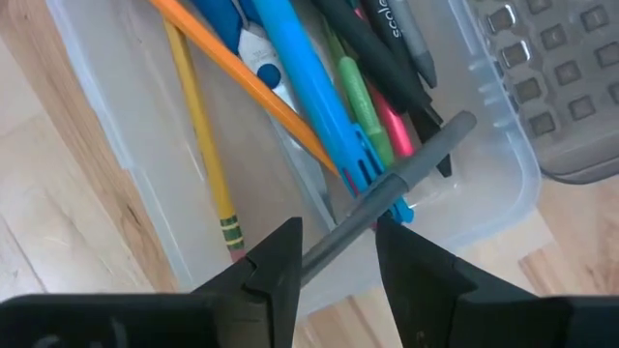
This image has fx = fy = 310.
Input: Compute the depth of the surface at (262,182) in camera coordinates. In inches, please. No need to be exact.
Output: 6 in
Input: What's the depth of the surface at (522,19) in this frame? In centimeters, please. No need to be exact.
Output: 14 cm
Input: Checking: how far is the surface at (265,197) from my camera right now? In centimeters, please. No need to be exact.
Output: 14 cm
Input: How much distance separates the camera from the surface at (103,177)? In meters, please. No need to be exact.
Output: 0.15 m
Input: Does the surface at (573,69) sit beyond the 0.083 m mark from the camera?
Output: Yep
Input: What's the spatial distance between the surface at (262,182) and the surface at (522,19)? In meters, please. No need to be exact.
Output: 0.14 m
